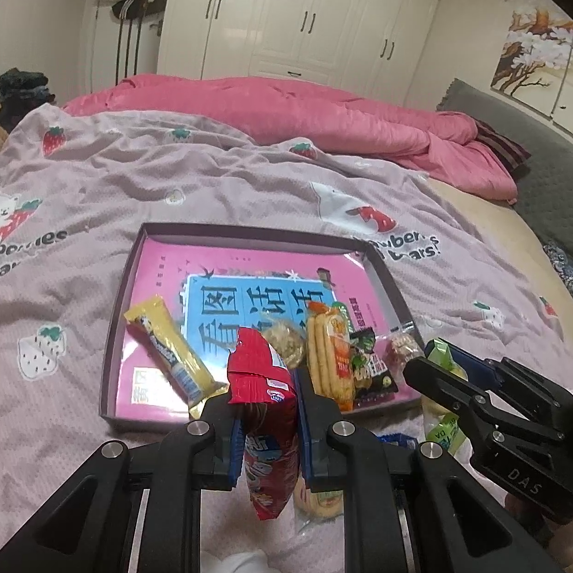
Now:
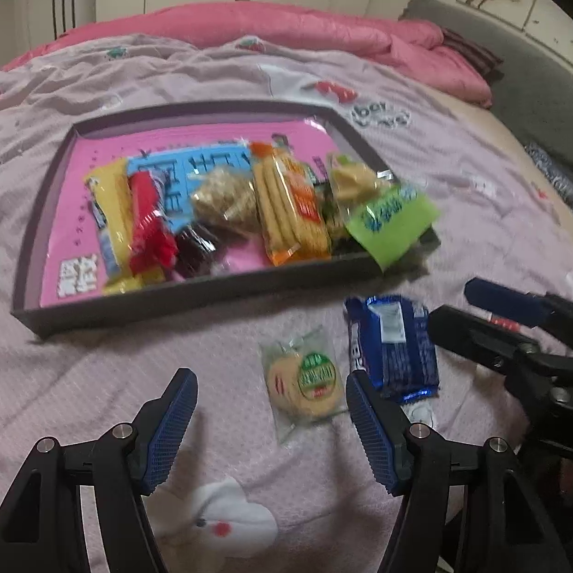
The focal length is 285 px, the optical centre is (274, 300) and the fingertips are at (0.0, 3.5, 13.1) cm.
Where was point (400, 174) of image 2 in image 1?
[420, 315]
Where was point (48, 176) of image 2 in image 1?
[123, 280]
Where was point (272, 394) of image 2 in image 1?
[296, 499]
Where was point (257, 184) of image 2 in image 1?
[308, 338]
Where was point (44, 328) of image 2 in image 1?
[120, 426]
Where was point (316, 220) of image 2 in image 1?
[348, 375]
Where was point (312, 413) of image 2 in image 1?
[323, 515]
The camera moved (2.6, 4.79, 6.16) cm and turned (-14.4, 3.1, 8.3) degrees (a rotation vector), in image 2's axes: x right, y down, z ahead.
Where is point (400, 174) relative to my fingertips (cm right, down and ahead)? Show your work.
Same point in image 1: (420, 315)
Lens distortion: too large to triangulate
Depth ≈ 27.5 cm
Right of the camera ≈ 14.1 cm
Down from the camera ≈ -14.1 cm
From the fingertips = (right, down, depth) − fingertips = (14.1, -14.1, 27.5) − (0.0, 3.5, 13.1) = (14.1, -17.6, 14.4) cm
Between the fingers? no
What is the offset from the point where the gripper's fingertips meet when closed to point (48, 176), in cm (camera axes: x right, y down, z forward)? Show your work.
Same point in image 1: (123, 280)
Lens distortion: too large to triangulate
Depth ≈ 16.4 cm
Right of the camera ≈ -18.8 cm
Down from the camera ≈ -10.3 cm
From the fingertips = (right, down, depth) − fingertips = (-18.8, -10.3, 16.4) − (0.0, 3.5, 13.1) = (-18.8, -13.8, 3.3) cm
Between the fingers? no
